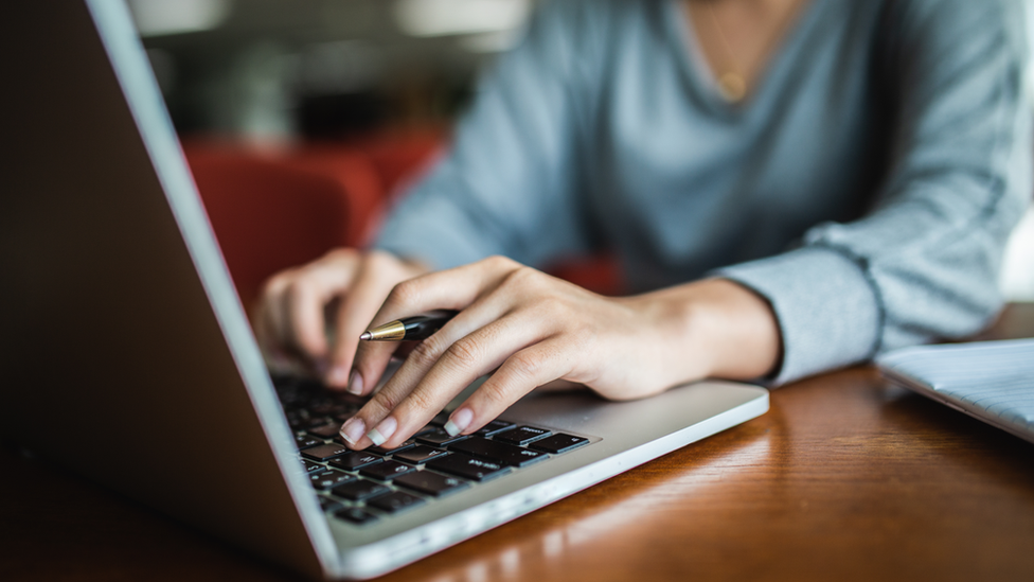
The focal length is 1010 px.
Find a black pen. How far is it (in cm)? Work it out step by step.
Location: (410, 327)
Endpoints: (359, 338), (459, 312)
Size in the image = sqrt((459 - 359)^2 + (338 - 312)^2) = 103 px
Actual size ≈ 5.0 cm
Depth = focal length * actual size / size in the image = 1010 * 5.0 / 103 = 49.0 cm
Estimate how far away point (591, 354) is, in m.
0.477
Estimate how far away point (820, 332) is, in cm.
56.8
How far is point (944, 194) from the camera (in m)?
0.637
